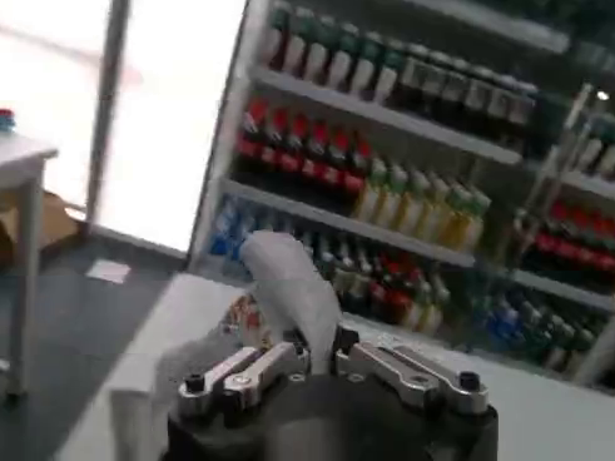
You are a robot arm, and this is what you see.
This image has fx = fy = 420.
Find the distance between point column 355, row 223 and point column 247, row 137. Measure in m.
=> About 0.440 m
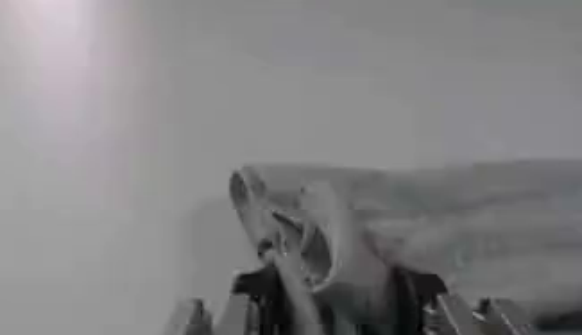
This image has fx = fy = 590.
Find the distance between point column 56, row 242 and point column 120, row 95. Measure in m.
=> About 0.139 m
